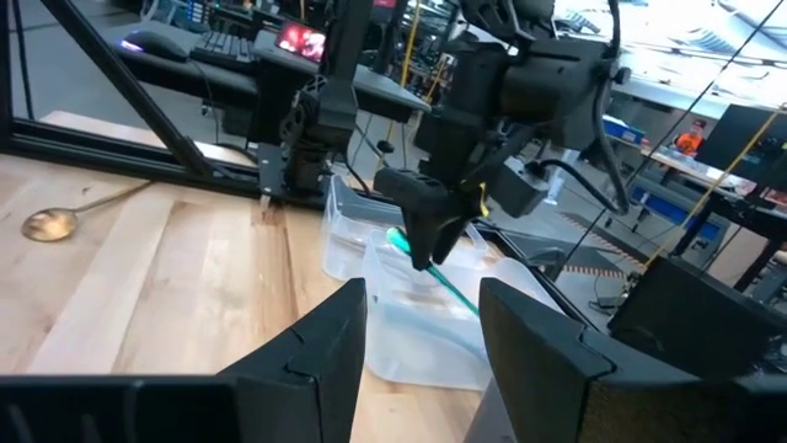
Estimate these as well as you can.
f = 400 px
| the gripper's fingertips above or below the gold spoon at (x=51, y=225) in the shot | below |
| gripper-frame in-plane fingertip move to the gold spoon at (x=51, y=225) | left by 0.330 metres; down by 0.076 metres |
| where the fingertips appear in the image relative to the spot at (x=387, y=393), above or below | above |
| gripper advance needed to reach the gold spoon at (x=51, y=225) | 0.249 metres |
